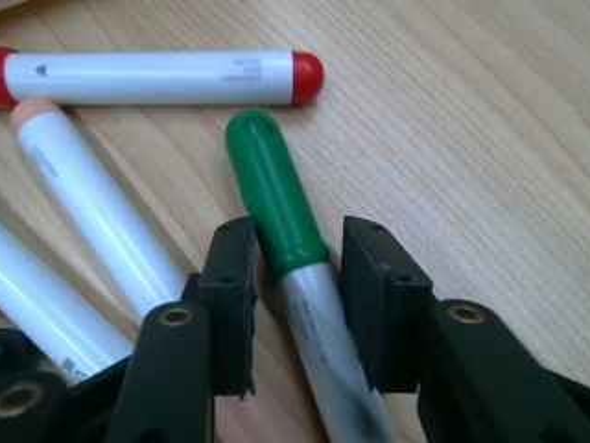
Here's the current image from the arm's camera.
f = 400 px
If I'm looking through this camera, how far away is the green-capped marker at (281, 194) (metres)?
Roughly 0.090 metres from the viewpoint.
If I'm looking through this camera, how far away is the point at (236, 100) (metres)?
Roughly 0.119 metres from the viewpoint.
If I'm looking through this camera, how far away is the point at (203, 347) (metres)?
Roughly 0.058 metres from the viewpoint.
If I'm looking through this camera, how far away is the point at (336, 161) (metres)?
Roughly 0.123 metres from the viewpoint.
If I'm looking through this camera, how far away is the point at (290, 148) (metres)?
Roughly 0.123 metres from the viewpoint.
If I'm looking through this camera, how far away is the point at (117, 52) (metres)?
Roughly 0.127 metres from the viewpoint.
